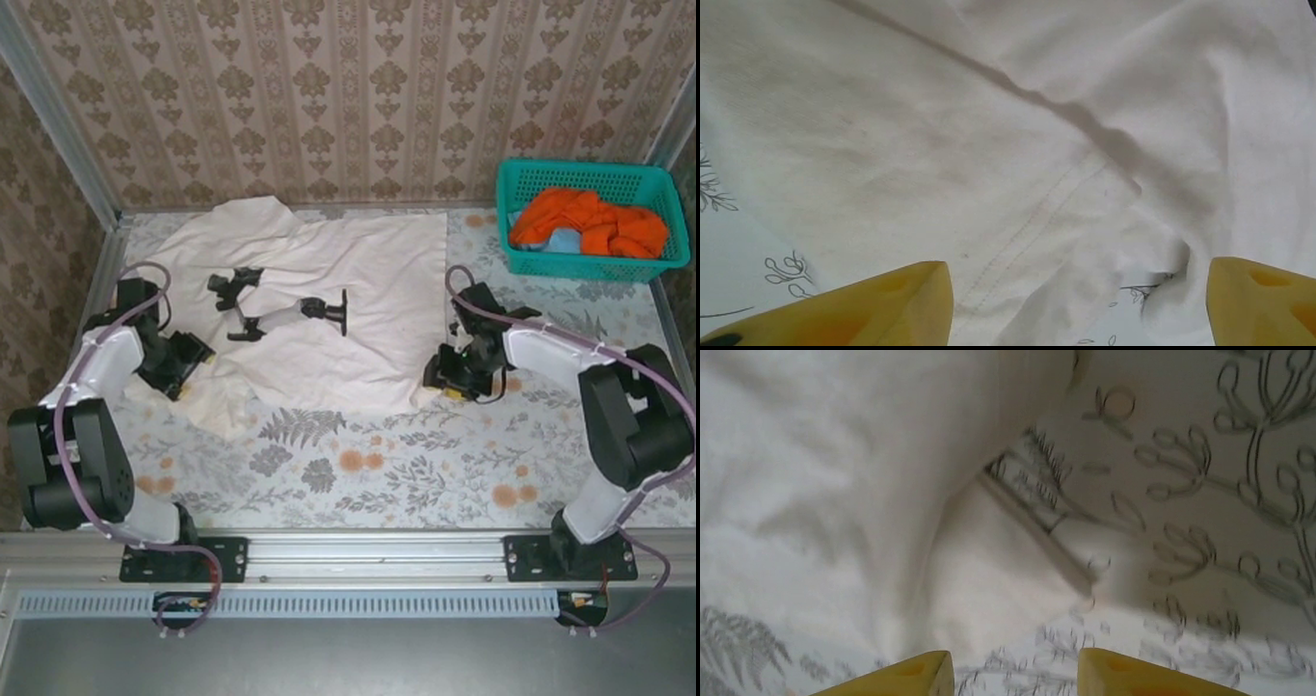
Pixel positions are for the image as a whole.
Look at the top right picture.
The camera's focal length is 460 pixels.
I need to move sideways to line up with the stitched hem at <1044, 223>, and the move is 1.2 centimetres to the left.
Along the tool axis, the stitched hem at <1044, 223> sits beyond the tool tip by 6.1 centimetres.
